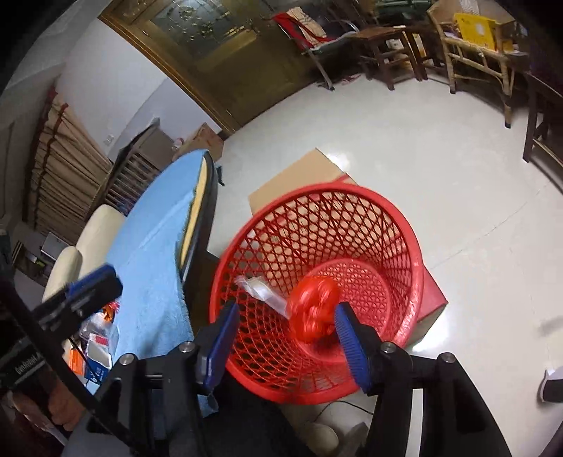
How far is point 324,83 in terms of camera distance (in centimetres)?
187.1

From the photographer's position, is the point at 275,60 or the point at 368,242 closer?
the point at 368,242

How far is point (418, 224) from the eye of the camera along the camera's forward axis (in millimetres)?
725

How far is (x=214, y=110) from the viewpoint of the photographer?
2.083 metres

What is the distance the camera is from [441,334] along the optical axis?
502mm

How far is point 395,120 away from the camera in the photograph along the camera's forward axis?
3.453 feet

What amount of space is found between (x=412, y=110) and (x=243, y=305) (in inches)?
59.29

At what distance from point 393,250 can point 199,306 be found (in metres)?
0.258

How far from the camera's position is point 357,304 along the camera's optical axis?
29.0 centimetres

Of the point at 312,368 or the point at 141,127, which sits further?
the point at 141,127

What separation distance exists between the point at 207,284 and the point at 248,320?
86 millimetres

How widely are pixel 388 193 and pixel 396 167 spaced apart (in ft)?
0.586

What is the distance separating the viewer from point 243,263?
1.039 feet

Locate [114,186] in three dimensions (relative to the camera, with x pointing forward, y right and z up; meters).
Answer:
(1.810, -1.930, 0.676)

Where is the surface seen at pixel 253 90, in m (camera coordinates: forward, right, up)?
(2.036, -0.366, 1.834)

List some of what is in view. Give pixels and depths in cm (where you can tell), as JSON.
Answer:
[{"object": "crumpled red plastic wad", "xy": [313, 309], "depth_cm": 22.2}, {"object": "cardboard box", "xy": [296, 175], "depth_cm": 50.3}, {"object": "red mesh basket", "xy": [405, 225]}, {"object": "clear wrapper", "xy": [261, 291]}, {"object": "blue-covered table", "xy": [154, 253], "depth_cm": 33.8}]

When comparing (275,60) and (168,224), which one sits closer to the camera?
(168,224)

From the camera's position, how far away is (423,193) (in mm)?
764
